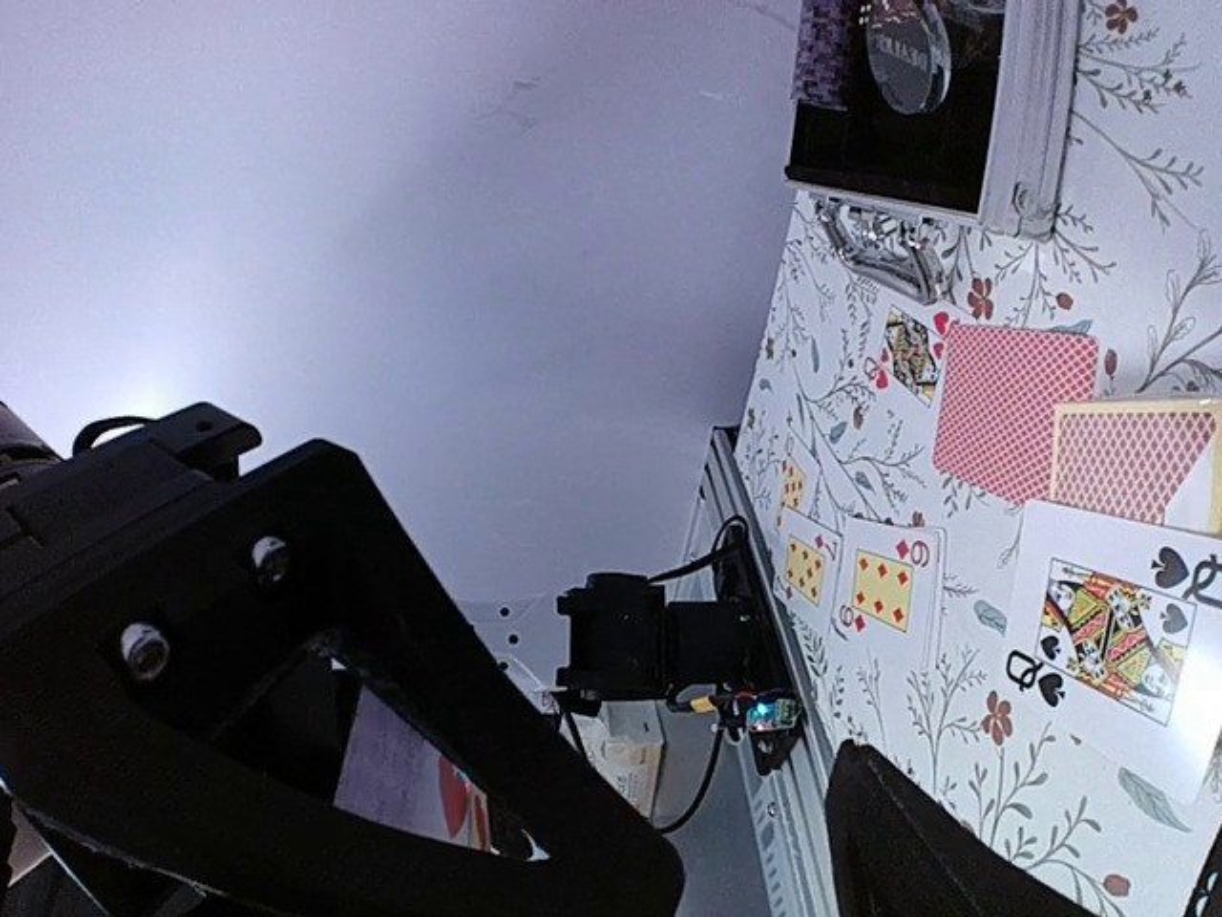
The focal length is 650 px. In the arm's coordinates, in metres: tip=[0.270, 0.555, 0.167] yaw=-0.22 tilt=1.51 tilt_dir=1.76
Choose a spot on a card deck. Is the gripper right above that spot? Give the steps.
Card deck: at (1114, 635)
Going straight down, the gripper lands at: (1216, 701)
Offset right in the image ≈ -0.010 m
Offset up in the image ≈ 0.027 m
Image right, in the arm's axes = (cos(yaw), sin(yaw)) = (cos(-0.22), sin(-0.22)) = (0.976, -0.218)
Image up, in the arm's axes = (-sin(yaw), cos(yaw)) = (0.218, 0.976)
Move = offset right × image right + offset up × image up = -0.010 × (0.976, -0.218) + 0.027 × (0.218, 0.976) = (-0.004, 0.029) m
Goal = tip + move = (0.270, 0.555) + (-0.004, 0.029) = (0.266, 0.584) m
Distance to move = √((-0.004)² + 0.029²) = 0.029 m
Lined up (within 0.02 m)? 0.029 ≥ 0.02, so no
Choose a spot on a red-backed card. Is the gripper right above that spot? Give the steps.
Red-backed card: at (1007, 373)
Going straight down, the gripper lands at: (1216, 701)
Offset right in the image ≈ -0.017 m
Offset up in the image ≈ 0.140 m
Image right, in the arm's axes = (cos(yaw), sin(yaw)) = (cos(-0.22), sin(-0.22)) = (0.976, -0.218)
Image up, in the arm's axes = (-sin(yaw), cos(yaw)) = (0.218, 0.976)
Move = offset right × image right + offset up × image up = -0.017 × (0.976, -0.218) + 0.140 × (0.218, 0.976) = (0.014, 0.140) m
Goal = tip + move = (0.270, 0.555) + (0.014, 0.140) = (0.284, 0.695) m
Distance to move = √(0.014² + 0.140²) = 0.141 m
Lined up (within 0.02 m)? 0.141 ≥ 0.02, so no
